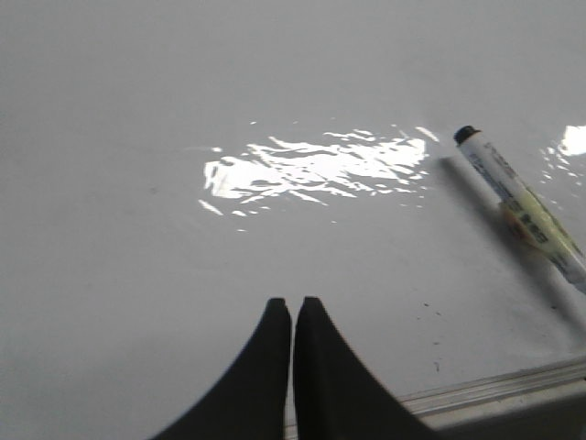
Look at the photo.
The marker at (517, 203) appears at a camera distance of 25.8 cm.
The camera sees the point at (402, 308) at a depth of 23.4 cm.
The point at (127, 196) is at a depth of 22.7 cm.
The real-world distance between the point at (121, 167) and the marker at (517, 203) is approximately 21.8 cm.
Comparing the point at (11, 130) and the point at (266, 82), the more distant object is the point at (266, 82).
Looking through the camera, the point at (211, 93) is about 26.1 cm away.
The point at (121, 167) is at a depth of 23.3 cm.
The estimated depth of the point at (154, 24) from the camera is 26.9 cm.
